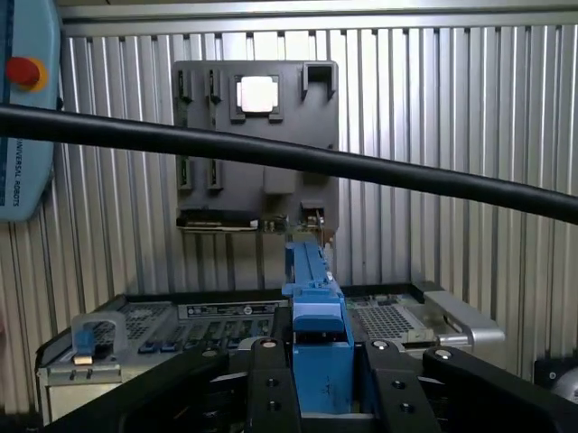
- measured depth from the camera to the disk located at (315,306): 12.3 cm.
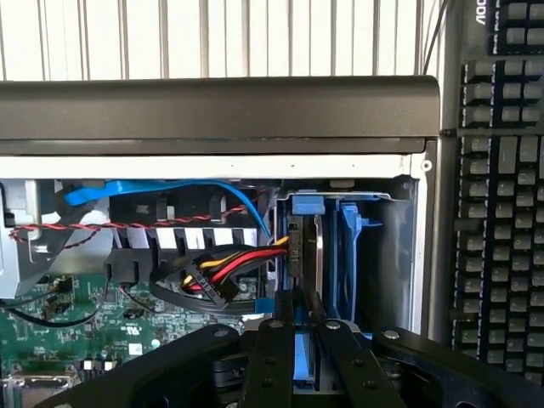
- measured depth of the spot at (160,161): 15.9 cm.
